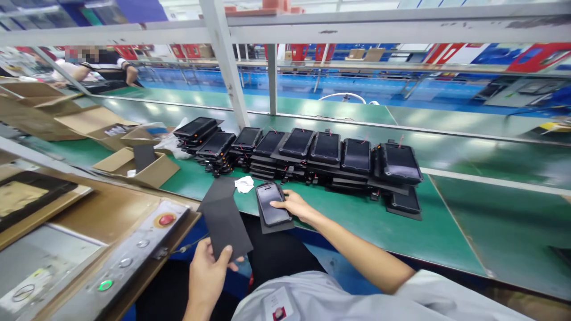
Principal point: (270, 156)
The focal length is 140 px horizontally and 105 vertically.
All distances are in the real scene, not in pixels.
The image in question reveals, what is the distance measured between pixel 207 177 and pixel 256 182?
21.6cm

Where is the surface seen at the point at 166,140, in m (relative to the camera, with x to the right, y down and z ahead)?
(-0.431, -0.088, 0.581)

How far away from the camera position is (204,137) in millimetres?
556

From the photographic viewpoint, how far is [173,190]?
56.4 cm

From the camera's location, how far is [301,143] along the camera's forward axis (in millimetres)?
444

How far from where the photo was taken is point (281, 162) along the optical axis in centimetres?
46.0

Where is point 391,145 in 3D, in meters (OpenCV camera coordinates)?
(0.375, -0.046, 0.433)

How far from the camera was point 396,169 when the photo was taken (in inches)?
14.26

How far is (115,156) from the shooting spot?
0.561 metres

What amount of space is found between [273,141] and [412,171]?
1.332 feet

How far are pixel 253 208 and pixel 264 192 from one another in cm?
8.8

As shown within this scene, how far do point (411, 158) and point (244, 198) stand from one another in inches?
21.27

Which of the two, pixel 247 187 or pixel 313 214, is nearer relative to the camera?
pixel 313 214

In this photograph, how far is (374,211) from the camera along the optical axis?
18.48 inches

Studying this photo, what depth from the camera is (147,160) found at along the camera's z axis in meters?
0.565

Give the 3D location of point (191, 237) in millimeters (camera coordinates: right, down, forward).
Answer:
(-280, 379, 493)

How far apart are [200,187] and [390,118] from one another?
5129 millimetres

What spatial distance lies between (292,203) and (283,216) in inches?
2.65

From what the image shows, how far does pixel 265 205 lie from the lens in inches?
17.55
